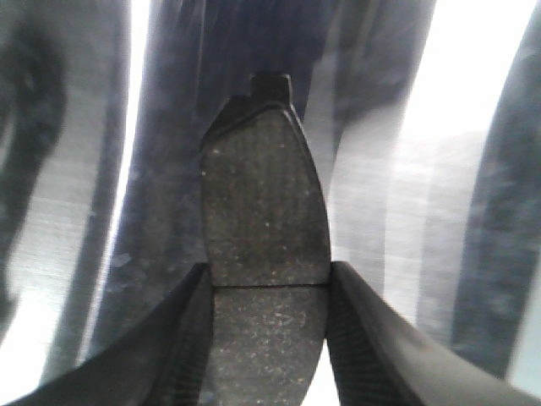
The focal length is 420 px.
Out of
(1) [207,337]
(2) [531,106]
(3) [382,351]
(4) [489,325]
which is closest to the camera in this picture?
(3) [382,351]

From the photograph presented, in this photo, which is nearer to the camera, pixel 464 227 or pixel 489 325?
pixel 489 325

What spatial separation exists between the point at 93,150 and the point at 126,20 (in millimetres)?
69

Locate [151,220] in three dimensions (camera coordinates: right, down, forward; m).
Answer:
(-0.064, 0.017, 0.228)

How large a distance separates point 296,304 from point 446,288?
0.161 m

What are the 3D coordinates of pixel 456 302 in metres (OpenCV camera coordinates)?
(0.107, 0.065, 0.241)

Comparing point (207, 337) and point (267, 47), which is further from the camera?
point (267, 47)

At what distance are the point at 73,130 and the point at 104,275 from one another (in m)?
0.080

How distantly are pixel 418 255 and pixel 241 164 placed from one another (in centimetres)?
16.5

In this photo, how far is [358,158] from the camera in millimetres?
227

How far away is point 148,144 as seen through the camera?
22.4 cm

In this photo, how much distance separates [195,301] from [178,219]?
5.41 inches

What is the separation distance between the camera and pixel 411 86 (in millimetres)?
222

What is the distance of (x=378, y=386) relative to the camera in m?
0.071

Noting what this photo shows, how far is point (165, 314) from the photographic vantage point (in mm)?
88

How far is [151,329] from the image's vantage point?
82 mm

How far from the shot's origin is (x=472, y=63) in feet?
0.726

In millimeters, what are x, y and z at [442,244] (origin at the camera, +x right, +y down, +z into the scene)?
(97, 31, 237)

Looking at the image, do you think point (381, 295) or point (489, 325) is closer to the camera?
point (489, 325)

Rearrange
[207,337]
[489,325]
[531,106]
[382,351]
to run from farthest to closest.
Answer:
1. [531,106]
2. [489,325]
3. [207,337]
4. [382,351]

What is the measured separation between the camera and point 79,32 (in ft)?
0.707

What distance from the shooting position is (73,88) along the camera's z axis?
8.65 inches

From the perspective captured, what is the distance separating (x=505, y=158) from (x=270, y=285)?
0.179 m
